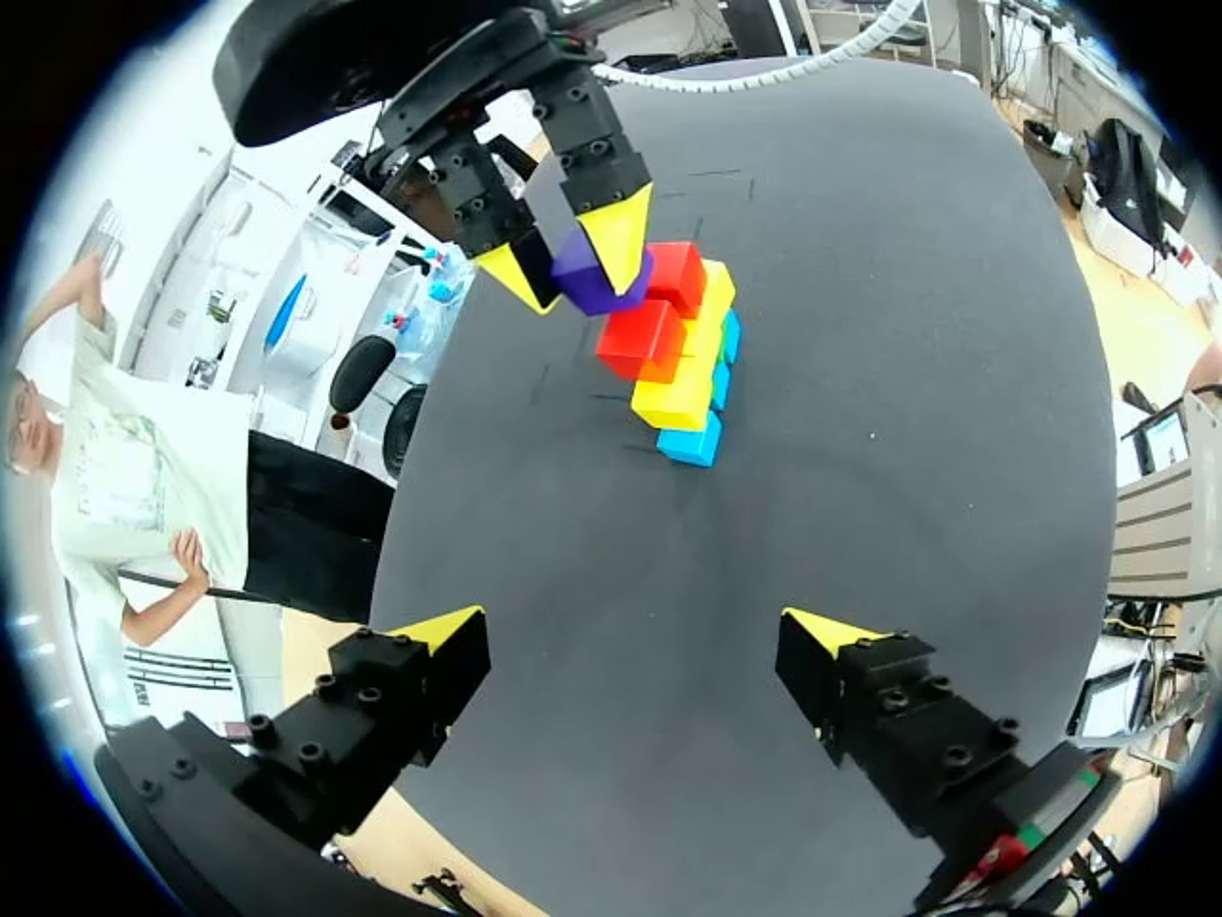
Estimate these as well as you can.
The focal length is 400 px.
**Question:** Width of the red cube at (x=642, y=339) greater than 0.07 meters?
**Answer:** Nope.

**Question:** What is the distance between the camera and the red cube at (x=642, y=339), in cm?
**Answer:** 17.1 centimeters.

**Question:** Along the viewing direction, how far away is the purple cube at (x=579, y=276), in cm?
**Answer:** 14.7 centimeters.

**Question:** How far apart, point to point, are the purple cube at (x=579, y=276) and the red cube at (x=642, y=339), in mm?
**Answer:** 40 millimeters.

